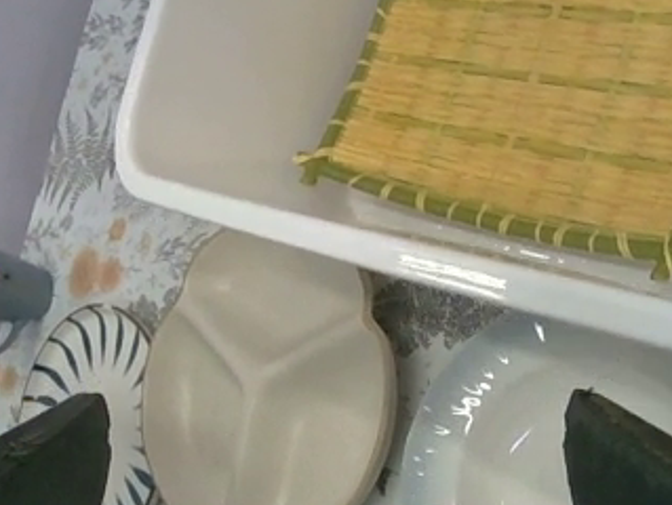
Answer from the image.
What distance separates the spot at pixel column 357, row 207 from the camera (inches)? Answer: about 18.2 in
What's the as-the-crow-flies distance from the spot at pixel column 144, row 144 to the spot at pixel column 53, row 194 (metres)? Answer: about 0.414 m
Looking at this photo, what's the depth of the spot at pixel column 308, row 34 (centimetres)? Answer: about 46.2 cm
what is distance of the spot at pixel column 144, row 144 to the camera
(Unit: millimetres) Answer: about 402 mm
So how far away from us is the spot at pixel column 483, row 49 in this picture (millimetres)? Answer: about 436 mm
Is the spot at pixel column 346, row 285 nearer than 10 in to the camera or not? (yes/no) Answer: no
